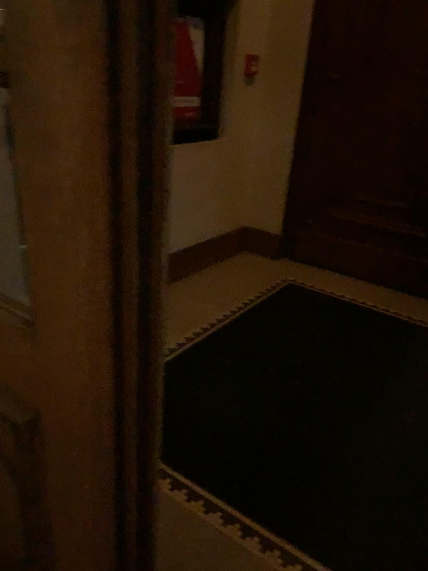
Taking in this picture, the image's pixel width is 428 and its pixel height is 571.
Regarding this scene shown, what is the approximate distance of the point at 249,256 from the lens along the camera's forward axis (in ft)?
13.3

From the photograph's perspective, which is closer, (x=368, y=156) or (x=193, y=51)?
(x=193, y=51)

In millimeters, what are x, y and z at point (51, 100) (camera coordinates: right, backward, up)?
(-178, -518, 197)

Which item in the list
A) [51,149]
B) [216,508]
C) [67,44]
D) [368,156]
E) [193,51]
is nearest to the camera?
[67,44]

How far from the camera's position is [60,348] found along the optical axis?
67 cm

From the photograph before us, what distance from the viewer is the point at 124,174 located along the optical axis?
0.50m

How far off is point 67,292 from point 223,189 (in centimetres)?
324

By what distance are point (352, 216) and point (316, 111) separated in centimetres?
85

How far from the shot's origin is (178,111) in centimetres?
317

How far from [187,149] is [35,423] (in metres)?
2.71

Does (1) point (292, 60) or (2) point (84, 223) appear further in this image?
(1) point (292, 60)

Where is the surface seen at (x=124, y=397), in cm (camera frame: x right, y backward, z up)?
(-12, -62, -16)

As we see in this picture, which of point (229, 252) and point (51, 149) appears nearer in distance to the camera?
point (51, 149)

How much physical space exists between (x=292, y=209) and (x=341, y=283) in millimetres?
750

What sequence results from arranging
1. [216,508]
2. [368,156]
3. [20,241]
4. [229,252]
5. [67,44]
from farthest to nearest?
[229,252] > [368,156] > [20,241] > [216,508] > [67,44]

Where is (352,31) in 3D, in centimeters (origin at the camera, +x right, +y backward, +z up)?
(98, -331, 174)

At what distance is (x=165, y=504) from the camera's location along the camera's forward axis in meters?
1.68

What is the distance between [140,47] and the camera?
45 cm

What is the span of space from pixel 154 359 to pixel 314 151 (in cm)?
341

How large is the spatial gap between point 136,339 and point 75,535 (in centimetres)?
45

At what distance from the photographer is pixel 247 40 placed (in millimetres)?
3480

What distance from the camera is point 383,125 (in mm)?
3367

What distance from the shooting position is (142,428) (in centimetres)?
65
